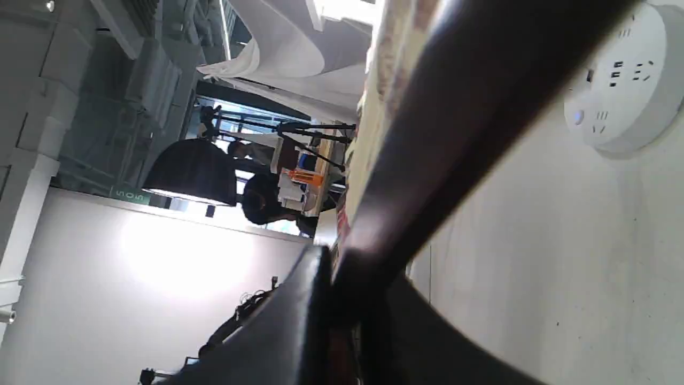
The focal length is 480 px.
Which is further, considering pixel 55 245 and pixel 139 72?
pixel 139 72

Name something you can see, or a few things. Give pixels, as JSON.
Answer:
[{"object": "guard", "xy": [455, 133]}]

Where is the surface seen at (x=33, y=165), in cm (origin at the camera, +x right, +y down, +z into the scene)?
(-212.8, -10.2, 327.5)

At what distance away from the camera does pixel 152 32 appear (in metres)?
4.565

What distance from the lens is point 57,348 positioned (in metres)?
3.106

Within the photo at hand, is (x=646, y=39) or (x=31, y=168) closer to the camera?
(x=646, y=39)

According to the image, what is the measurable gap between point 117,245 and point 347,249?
144.13 inches

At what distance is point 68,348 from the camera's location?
122.81 inches

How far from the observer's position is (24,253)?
328.3 cm

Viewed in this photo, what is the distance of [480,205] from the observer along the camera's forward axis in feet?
2.482

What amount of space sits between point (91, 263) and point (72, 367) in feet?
2.180

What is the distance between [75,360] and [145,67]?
8.593 ft

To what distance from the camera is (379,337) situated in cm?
7.8

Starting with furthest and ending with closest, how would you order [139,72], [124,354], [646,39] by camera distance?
[139,72], [124,354], [646,39]

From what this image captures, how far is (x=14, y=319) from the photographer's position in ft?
10.257

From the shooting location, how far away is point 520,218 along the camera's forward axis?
634mm

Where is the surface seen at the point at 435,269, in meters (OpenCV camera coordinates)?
(0.159, 0.158, 0.855)

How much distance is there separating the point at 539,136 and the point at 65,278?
3440 mm
